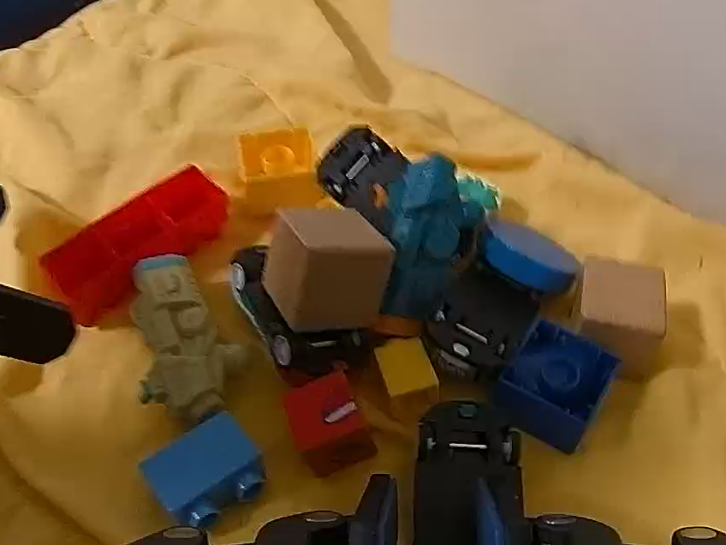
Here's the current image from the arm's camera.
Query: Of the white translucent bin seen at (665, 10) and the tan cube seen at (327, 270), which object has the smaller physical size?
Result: the tan cube
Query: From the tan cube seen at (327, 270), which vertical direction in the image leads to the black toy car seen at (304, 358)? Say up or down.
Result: down
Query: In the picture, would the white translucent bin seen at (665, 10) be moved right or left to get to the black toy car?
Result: left
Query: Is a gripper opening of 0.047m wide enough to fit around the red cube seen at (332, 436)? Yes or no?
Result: yes
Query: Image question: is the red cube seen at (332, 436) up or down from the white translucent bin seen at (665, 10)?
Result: down
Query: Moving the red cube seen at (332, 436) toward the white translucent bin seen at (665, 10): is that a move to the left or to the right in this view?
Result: right
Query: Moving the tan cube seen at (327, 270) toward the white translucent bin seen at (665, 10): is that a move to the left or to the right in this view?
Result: right
